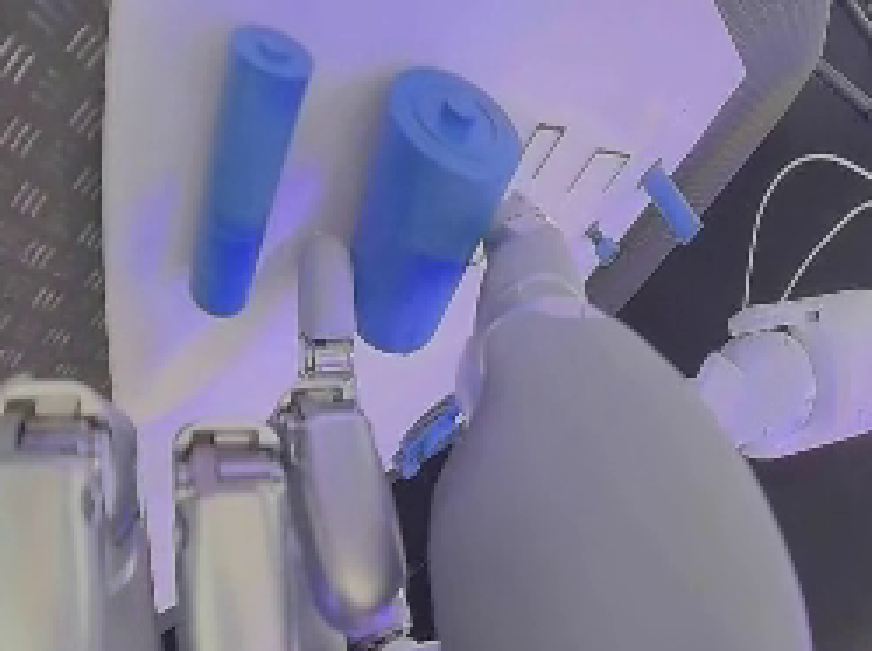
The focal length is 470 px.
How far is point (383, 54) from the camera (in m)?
0.102
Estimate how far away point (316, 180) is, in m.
0.117
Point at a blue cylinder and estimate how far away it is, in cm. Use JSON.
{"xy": [264, 75], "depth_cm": 6.8}
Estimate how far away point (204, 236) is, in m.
0.090
